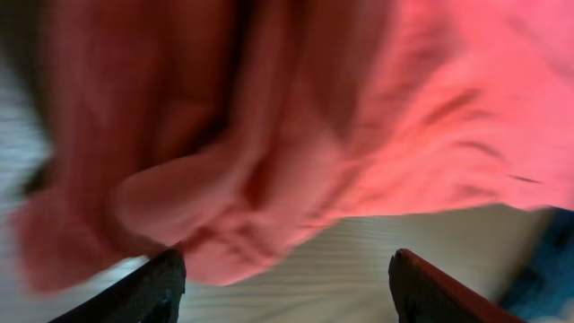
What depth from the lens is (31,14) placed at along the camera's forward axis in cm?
8.2

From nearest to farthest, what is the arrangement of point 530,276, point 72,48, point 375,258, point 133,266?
point 72,48, point 133,266, point 375,258, point 530,276

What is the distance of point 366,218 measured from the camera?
0.697ft

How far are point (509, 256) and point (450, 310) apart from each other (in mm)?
528

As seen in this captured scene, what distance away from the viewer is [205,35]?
0.310ft

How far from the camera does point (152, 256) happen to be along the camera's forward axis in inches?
4.77

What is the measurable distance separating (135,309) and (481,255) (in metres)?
0.444

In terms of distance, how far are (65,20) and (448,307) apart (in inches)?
4.80

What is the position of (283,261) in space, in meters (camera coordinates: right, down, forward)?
(-0.004, 0.063, 0.186)

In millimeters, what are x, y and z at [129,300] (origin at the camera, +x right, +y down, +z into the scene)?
(-36, 31, 66)

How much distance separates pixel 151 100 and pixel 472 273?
1.517 feet

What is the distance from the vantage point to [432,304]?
2.86 inches

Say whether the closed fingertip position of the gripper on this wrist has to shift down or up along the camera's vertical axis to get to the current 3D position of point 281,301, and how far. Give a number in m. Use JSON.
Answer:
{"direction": "down", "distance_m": 0.065}

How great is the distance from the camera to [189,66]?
97mm

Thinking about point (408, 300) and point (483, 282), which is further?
point (483, 282)

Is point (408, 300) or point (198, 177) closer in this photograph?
point (408, 300)

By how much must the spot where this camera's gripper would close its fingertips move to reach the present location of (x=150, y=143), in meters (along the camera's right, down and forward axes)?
(-0.049, -0.040, 0.008)

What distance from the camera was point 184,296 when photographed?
0.157 meters

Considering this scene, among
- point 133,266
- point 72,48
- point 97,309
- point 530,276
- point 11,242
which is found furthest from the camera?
point 530,276

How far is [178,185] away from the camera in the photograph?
0.350ft

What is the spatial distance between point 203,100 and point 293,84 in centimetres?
3.4

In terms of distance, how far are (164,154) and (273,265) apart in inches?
4.26

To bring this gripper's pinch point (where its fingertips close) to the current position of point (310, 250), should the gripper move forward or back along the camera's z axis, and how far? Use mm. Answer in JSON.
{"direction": "forward", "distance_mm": 100}

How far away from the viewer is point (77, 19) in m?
0.079

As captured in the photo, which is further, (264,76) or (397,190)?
(397,190)

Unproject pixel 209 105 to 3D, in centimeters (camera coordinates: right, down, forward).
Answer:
(-2.9, -2.0, 10.4)

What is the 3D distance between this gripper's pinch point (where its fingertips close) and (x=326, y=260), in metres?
0.123
